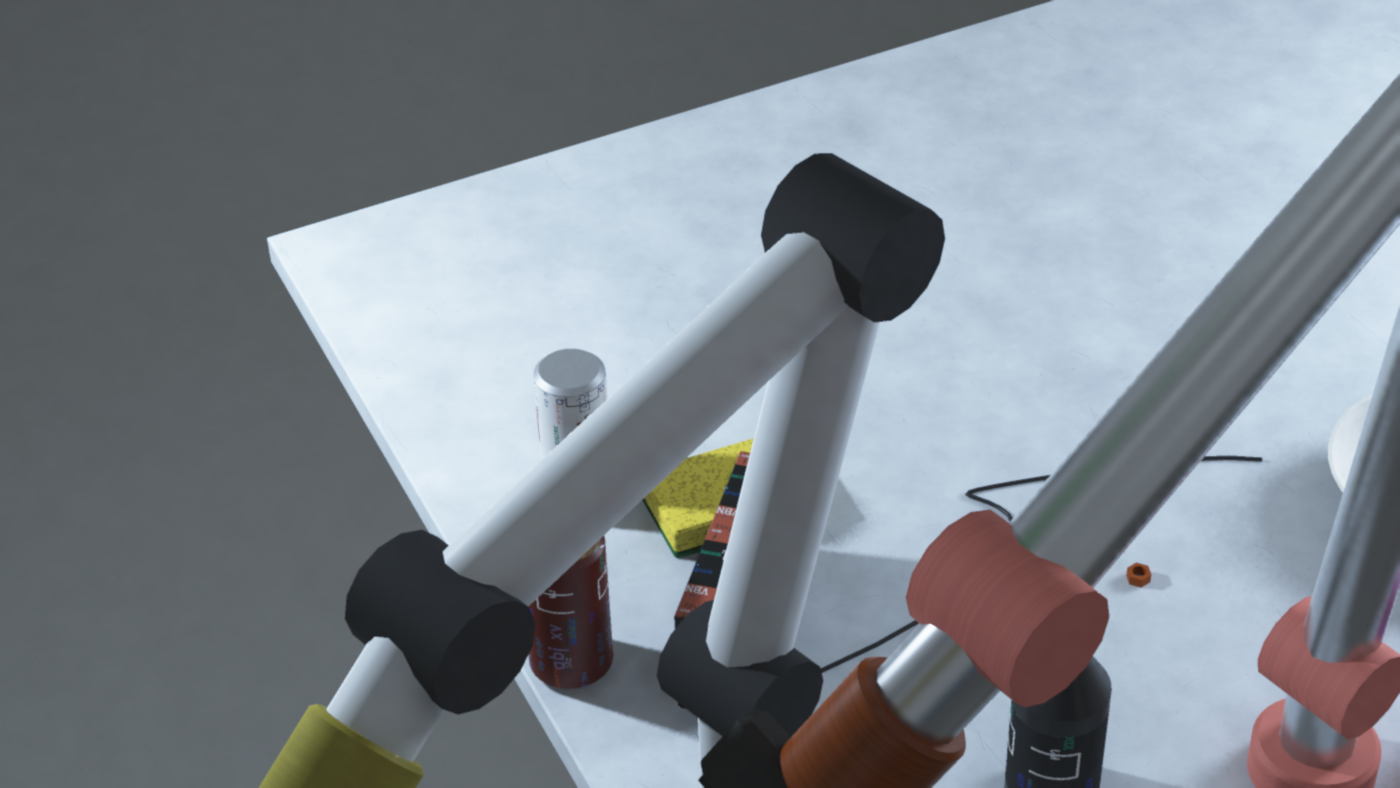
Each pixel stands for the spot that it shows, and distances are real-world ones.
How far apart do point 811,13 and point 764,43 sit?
0.378 ft

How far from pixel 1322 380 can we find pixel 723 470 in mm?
495

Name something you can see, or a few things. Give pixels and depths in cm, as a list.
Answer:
- nut (1138, 579): 183.5 cm

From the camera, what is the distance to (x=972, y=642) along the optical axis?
1.16 m

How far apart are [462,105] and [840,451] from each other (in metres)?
2.58

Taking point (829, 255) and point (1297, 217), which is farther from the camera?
point (829, 255)

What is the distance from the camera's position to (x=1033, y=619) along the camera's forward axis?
1142 millimetres

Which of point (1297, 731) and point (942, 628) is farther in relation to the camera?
point (1297, 731)

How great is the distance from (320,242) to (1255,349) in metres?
1.13

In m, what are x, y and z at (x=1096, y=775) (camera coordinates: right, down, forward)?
(0.262, 0.252, 1.657)

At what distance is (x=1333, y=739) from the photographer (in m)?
1.64

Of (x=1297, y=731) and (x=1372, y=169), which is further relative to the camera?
(x=1297, y=731)

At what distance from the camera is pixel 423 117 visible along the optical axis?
389.8 cm

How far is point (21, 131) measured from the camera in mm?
3897

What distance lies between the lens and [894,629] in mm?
1814

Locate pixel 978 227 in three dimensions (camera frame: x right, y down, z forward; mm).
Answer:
(240, -144, 2166)

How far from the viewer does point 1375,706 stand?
1.62 meters

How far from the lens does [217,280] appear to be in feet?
11.83
